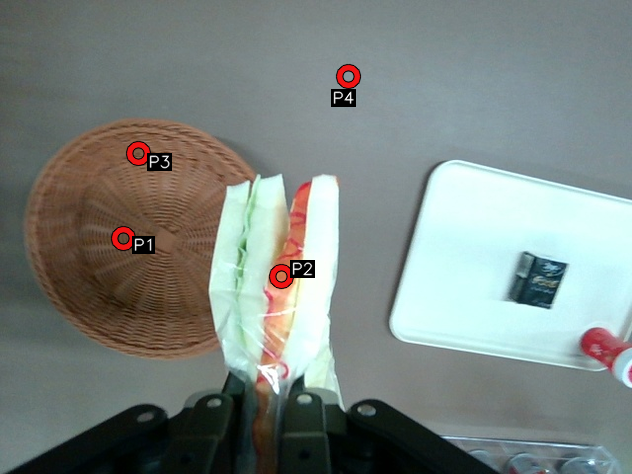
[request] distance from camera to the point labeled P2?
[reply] around 5.2 inches
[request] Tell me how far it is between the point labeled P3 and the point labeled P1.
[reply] around 4.3 inches
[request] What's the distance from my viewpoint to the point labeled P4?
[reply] around 18.4 inches
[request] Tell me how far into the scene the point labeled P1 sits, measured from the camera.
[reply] around 19.1 inches
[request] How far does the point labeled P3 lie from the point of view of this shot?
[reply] around 18.1 inches
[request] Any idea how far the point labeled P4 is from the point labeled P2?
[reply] around 15.8 inches
